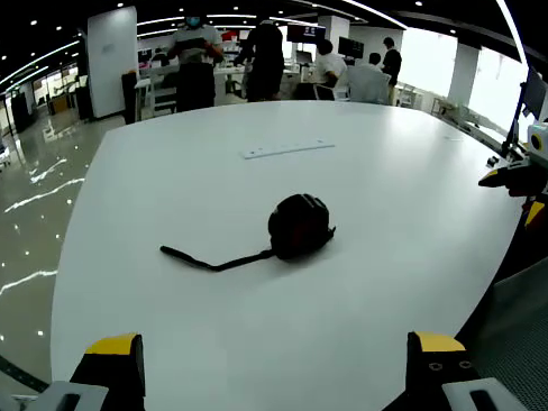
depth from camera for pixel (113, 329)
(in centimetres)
I'd say 22.4 cm.
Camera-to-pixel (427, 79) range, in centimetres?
Pixel (427, 79) sits about 429.0 cm away.
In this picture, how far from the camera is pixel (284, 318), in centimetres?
It's 26.4 cm away.
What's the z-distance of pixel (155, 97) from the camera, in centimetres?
Around 256.1 cm.
